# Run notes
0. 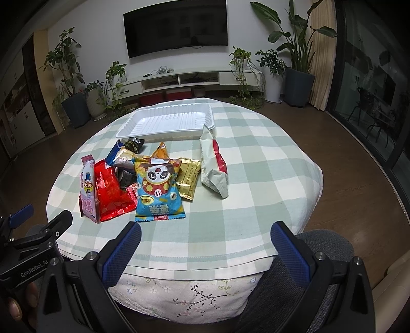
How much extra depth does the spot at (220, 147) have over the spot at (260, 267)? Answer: Around 17.4 cm
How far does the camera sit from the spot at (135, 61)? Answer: Around 152.6 cm
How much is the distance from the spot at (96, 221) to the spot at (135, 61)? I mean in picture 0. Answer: Around 224.5 cm
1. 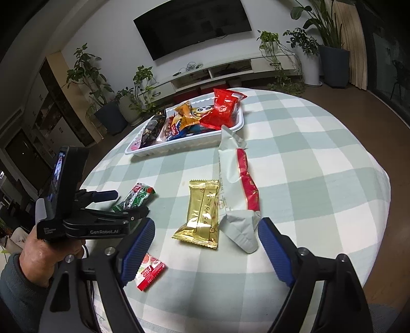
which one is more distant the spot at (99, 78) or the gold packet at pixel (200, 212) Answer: The spot at (99, 78)
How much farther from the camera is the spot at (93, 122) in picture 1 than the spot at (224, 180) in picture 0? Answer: 194.1 cm
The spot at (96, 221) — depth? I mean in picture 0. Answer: Around 21.9 cm
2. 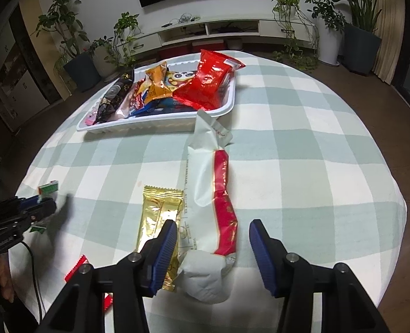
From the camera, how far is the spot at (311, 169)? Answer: Around 16.4 cm
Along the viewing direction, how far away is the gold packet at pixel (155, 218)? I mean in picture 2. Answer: Around 14.9 cm
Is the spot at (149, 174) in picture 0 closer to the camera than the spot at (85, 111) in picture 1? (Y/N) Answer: Y
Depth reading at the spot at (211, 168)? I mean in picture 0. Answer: Around 28.5 cm
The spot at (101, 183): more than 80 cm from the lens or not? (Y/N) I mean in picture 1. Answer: N
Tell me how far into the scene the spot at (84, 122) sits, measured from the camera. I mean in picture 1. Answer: Around 209.3 cm
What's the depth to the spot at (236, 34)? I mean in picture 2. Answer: Around 133.5 cm
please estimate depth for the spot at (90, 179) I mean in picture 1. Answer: Around 37.3 cm
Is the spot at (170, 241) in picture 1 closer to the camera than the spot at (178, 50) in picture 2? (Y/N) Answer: Y
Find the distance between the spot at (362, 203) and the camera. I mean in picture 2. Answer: Around 12.8 cm
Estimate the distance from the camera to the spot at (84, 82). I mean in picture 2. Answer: Around 172.1 cm
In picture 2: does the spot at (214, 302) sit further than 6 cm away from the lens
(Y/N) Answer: Y
